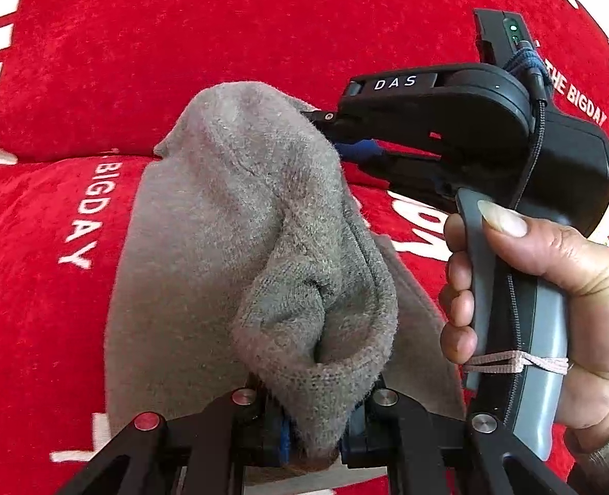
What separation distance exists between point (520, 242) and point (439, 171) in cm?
7.6

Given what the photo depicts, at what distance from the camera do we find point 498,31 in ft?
0.364

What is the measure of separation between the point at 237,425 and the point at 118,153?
404mm

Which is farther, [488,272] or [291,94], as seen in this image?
[291,94]

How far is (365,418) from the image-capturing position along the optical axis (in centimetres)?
7.6

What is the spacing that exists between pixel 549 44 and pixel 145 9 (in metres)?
0.626

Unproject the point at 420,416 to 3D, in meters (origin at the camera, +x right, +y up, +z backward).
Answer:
(0.030, -0.043, -0.070)

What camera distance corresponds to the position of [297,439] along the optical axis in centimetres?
7.6

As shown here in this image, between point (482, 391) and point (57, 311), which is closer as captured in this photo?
point (482, 391)

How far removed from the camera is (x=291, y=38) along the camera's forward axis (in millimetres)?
292

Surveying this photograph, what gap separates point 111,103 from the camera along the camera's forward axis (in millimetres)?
292

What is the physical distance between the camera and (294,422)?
0.075 meters

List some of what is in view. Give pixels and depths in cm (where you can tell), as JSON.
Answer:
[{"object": "small grey knitted garment", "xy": [257, 230]}, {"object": "red sofa cover", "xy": [158, 29], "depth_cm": 25.6}]

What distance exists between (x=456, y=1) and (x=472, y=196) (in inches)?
14.59

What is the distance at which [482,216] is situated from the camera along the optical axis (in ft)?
0.374

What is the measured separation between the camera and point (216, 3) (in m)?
0.255

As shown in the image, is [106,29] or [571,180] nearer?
[571,180]

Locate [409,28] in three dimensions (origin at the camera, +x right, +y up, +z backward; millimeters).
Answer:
(124, 267, -306)
